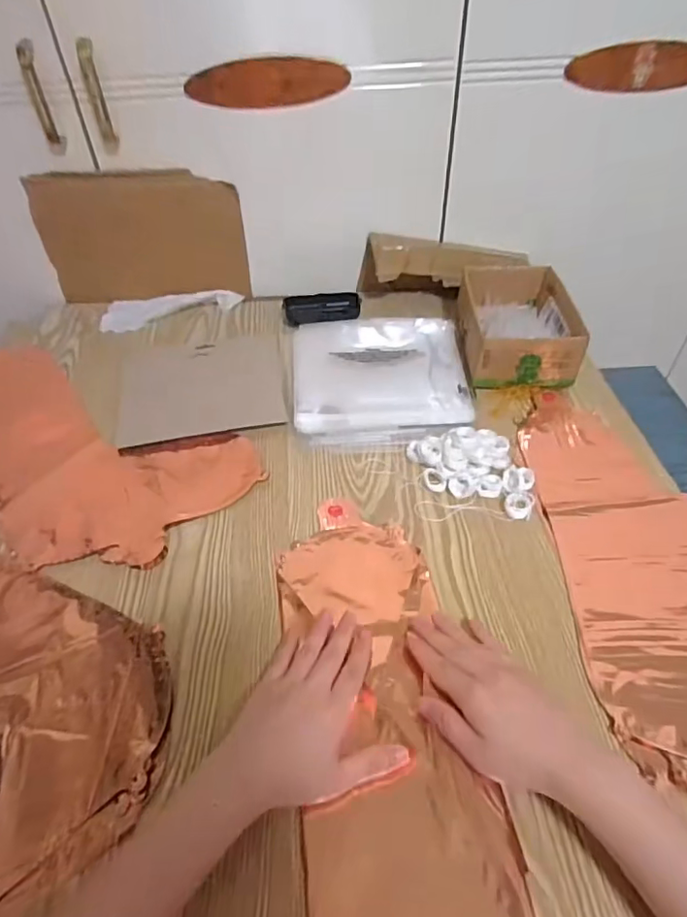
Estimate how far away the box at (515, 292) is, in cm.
69.6
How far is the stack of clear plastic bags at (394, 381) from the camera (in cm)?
68.3
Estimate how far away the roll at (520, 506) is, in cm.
53.3
